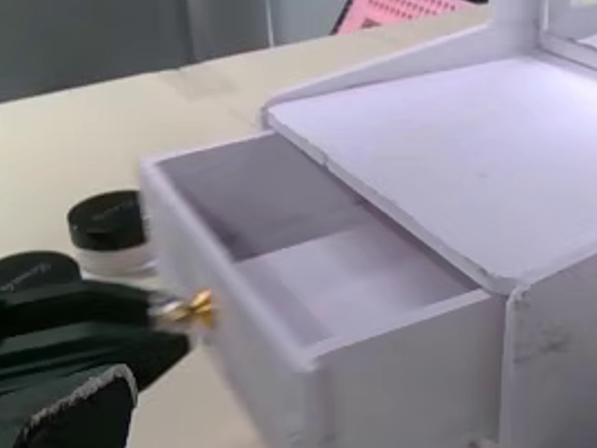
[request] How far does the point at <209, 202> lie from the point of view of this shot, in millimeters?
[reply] Depth: 316 millimetres.
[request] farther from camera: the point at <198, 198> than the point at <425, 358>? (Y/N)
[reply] Y
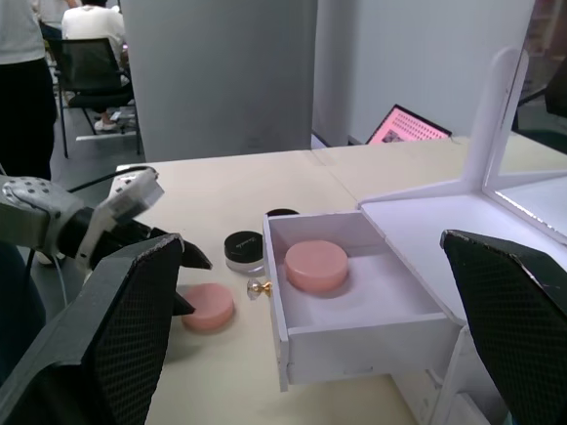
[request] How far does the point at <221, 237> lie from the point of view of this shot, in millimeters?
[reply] Depth: 495 millimetres.
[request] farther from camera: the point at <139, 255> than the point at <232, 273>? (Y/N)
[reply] N
